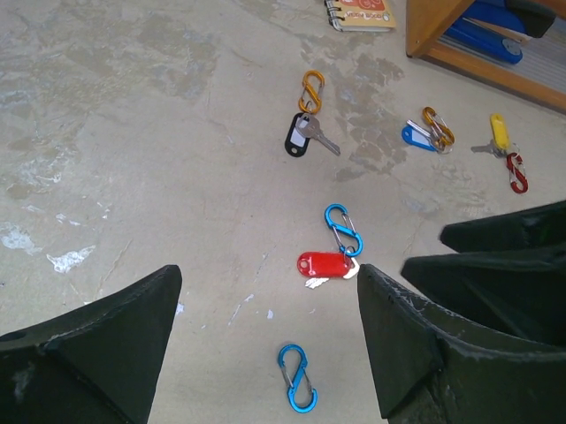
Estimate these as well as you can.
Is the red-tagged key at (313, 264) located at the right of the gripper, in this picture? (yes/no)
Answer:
Yes
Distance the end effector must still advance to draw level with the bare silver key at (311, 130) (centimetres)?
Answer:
Approx. 20.8 cm
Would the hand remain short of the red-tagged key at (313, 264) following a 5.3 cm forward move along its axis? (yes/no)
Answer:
Yes
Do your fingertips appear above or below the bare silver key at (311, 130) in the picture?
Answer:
Below
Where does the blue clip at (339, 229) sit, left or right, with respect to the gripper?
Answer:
Right
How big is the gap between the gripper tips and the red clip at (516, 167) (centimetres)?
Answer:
Approx. 39.6 cm
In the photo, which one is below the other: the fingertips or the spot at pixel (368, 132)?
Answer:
The fingertips
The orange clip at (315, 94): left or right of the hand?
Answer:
Right
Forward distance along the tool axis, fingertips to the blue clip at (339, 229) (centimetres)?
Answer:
Approx. 12.1 cm
